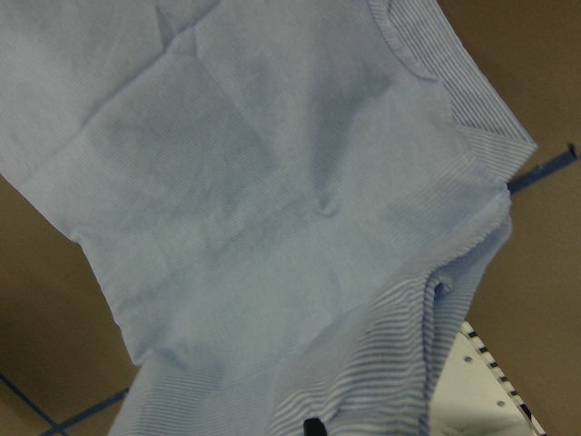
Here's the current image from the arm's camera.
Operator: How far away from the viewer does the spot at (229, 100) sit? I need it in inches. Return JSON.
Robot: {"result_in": 13}
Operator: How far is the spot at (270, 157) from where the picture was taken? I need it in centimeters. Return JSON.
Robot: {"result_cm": 33}
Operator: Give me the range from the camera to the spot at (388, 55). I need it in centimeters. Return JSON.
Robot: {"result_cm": 29}
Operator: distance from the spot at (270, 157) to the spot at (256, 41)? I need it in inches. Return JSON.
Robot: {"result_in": 3}
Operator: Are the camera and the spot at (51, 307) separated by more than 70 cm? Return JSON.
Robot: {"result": false}
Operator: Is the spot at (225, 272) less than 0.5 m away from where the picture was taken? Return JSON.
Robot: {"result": true}
